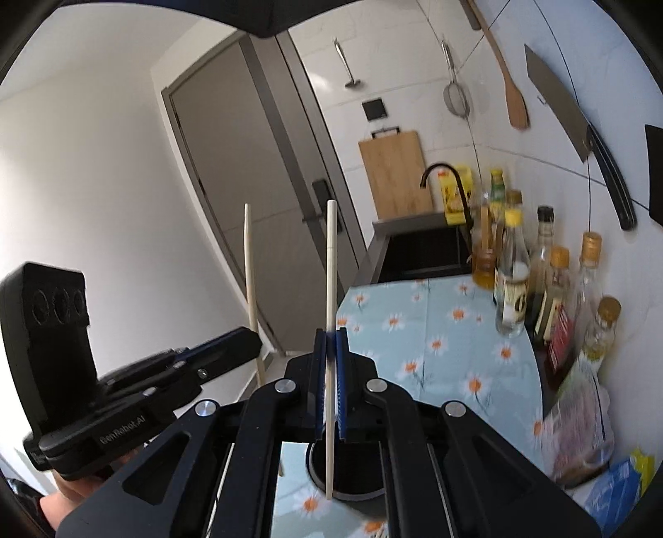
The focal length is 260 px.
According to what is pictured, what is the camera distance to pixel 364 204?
1.132 meters

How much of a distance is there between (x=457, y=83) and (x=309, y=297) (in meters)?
1.361

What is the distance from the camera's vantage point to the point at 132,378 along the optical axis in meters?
0.120

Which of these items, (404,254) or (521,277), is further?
(404,254)

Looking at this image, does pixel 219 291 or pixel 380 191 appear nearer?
pixel 380 191

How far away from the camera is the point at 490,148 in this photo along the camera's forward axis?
2.046ft

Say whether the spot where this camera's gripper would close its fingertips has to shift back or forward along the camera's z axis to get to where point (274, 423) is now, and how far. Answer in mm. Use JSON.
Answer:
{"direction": "back", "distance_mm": 67}

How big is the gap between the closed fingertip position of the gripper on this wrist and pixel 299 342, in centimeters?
175.6

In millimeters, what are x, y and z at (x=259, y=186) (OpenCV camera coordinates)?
(-371, -468, 1262)

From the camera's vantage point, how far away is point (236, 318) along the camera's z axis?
5.547 feet

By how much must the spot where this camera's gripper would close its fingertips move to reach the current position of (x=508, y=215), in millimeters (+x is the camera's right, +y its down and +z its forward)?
(287, -131, 198)

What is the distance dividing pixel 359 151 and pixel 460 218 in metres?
0.514

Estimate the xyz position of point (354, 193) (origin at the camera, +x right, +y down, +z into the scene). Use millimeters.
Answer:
(114, -370, 1121)

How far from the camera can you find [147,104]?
3.372ft

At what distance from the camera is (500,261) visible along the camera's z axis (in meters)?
0.381

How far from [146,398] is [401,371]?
0.447m

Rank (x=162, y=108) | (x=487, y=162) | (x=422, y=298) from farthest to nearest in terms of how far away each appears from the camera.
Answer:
(x=162, y=108) > (x=487, y=162) > (x=422, y=298)

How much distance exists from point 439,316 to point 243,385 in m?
1.585

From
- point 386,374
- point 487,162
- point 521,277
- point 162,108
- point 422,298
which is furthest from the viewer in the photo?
point 162,108

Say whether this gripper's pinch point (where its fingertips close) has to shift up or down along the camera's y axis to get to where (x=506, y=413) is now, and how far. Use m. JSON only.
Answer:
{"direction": "down", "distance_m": 0.179}

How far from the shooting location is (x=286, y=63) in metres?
0.864

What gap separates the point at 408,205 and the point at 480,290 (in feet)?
1.940

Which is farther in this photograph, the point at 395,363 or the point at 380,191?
the point at 380,191

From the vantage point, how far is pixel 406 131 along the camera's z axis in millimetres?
893

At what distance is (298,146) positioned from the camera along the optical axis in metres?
1.088

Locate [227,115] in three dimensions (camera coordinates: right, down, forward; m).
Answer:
(-0.542, -0.849, 1.084)

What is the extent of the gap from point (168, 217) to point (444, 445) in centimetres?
159.2
